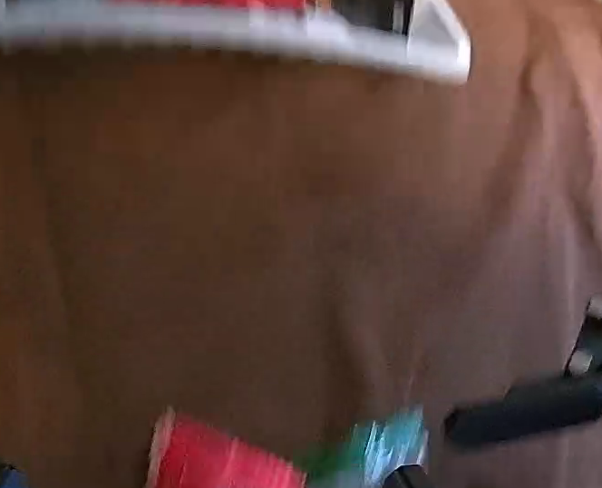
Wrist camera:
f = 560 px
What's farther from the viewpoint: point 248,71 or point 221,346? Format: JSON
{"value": "point 248,71"}

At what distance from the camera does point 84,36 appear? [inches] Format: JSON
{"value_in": 8.4}

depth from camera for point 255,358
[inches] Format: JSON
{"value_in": 7.4}

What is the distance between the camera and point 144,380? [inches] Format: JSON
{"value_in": 6.5}

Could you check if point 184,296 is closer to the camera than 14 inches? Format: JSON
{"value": true}

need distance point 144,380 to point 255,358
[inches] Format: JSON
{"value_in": 1.6}

